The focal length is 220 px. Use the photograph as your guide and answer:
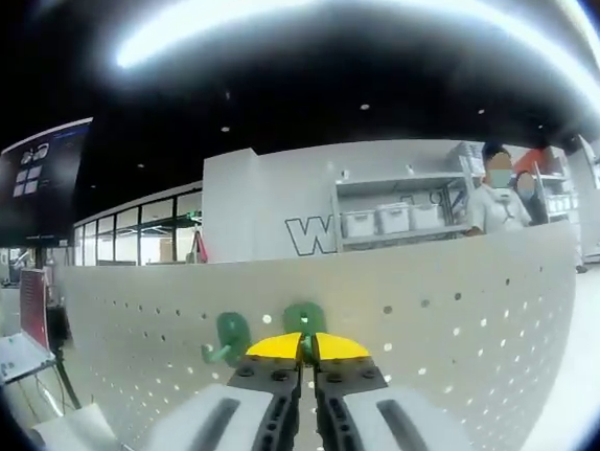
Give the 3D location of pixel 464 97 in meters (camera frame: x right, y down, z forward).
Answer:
(1.954, -1.550, 1.763)

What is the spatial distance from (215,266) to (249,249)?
2523 millimetres

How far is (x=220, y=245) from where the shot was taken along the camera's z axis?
8.663 ft

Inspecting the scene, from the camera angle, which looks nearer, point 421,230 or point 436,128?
point 421,230

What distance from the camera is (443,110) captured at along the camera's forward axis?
2.060 metres

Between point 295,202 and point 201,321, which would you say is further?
point 295,202

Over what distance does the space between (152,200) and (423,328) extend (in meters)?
4.844

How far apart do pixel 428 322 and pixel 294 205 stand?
2.655 metres

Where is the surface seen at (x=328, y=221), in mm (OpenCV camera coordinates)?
(345, -50, 2640)

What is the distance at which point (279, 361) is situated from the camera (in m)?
0.072

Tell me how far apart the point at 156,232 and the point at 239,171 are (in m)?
2.477

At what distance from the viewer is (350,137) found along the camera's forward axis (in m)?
2.730

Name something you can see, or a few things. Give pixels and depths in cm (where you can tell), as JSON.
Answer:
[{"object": "mounted hook", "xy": [229, 336], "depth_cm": 13.4}, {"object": "dark screen", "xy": [41, 182]}, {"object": "plate", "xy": [459, 318], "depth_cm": 11.1}]

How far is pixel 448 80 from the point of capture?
1.583 meters

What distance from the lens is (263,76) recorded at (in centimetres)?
172.5

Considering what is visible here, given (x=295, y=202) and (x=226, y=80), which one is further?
(x=295, y=202)

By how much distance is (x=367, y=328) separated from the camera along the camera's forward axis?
12.2 cm

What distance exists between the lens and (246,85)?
1.797 meters
